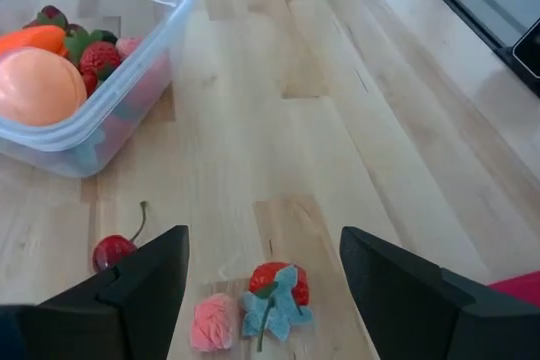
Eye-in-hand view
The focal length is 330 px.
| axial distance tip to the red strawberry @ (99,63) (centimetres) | 18 |
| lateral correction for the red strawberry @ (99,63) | left |
